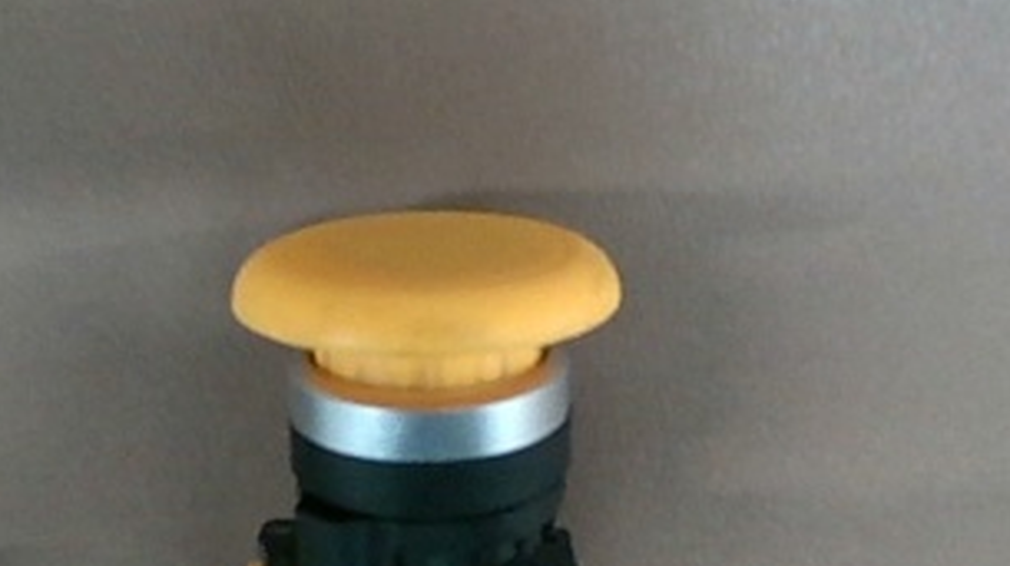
[request] The length of the yellow button at (415, 299) is what (cm)? Round it.
[reply] About 4 centimeters.
[request] Camera-to-yellow button at (415, 299) range (cm)? Round it.
[reply] About 13 centimeters.
